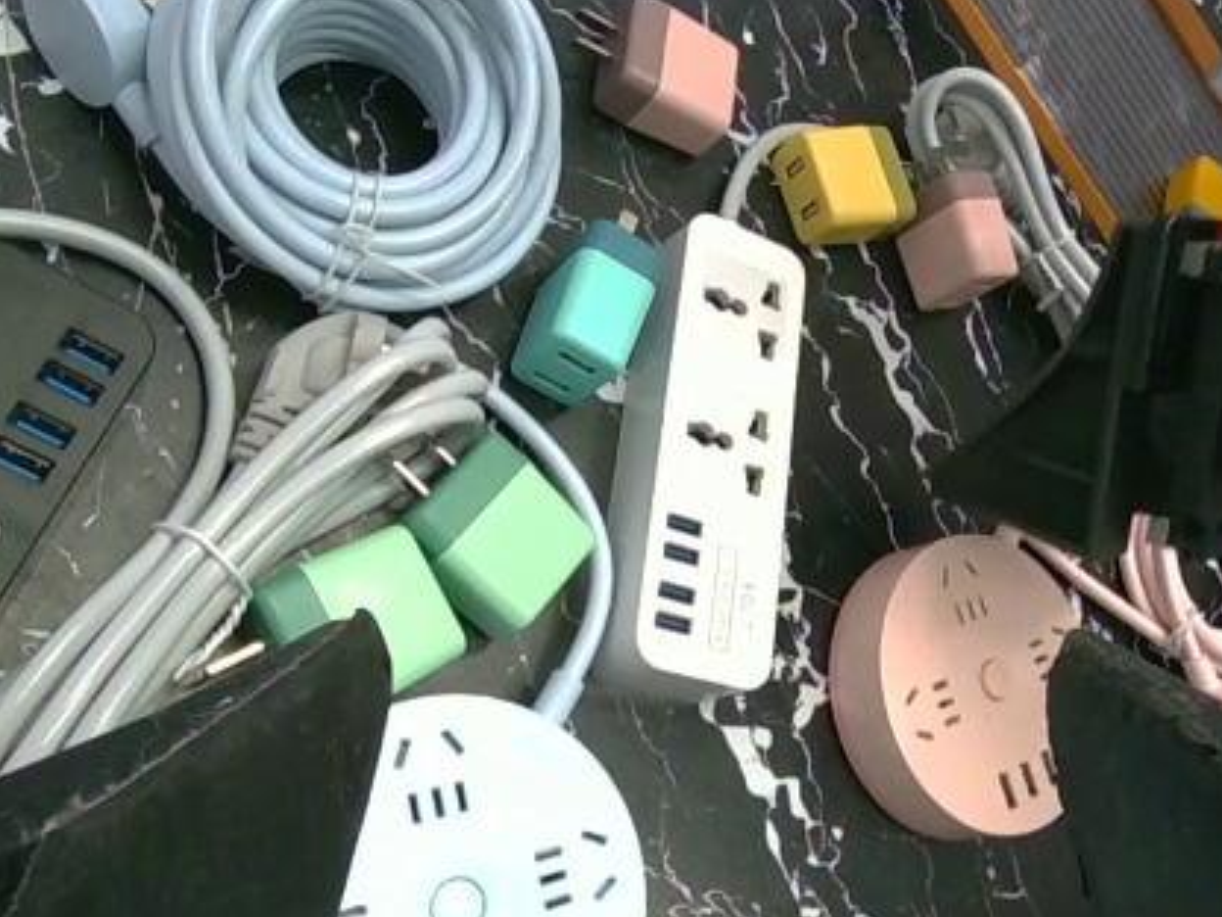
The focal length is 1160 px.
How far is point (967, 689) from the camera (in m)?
0.402
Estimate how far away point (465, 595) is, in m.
0.319
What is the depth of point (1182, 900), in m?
0.104
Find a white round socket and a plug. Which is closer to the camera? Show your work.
White round socket: pixel (494, 906), depth ≈ 29.3 cm
Plug: pixel (586, 318), depth ≈ 34.1 cm
Depths: 29.3 < 34.1
Closer: white round socket
